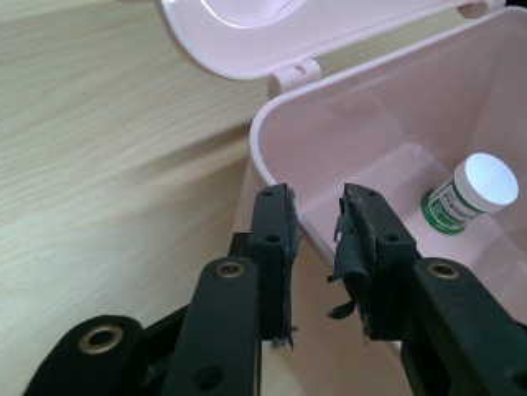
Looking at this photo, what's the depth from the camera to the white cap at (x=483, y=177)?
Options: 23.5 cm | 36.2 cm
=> 23.5 cm
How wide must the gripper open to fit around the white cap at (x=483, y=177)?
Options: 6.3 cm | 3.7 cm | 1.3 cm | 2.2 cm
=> 3.7 cm
